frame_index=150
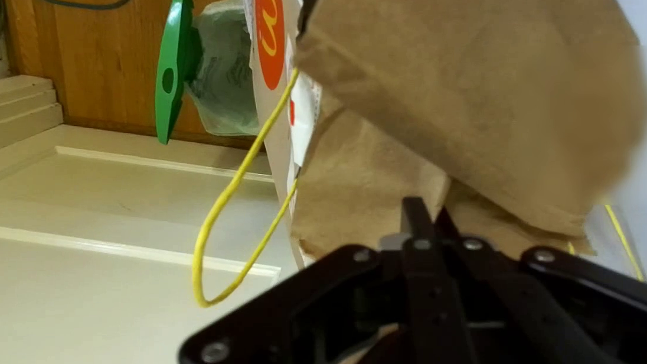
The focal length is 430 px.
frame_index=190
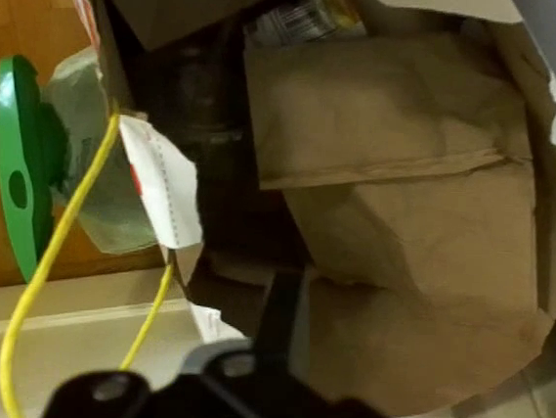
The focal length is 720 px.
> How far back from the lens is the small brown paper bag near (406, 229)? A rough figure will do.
Looks like 44 cm.
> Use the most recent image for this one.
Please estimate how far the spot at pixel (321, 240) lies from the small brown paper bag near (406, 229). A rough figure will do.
Roughly 7 cm.
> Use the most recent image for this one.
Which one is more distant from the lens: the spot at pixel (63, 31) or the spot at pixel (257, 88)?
The spot at pixel (63, 31) lies farther out.
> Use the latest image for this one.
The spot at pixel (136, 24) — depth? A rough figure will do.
The spot at pixel (136, 24) sits about 44 cm away.
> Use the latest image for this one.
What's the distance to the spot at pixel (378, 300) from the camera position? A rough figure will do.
Around 51 cm.
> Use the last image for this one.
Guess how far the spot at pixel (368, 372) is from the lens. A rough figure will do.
I'd say 47 cm.
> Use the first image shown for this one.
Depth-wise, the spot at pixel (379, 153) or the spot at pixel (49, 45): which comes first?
The nearer one is the spot at pixel (379, 153).
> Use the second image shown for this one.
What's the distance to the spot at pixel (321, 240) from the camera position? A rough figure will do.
Depth: 49 cm.
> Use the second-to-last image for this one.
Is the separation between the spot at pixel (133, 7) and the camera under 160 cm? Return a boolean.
True
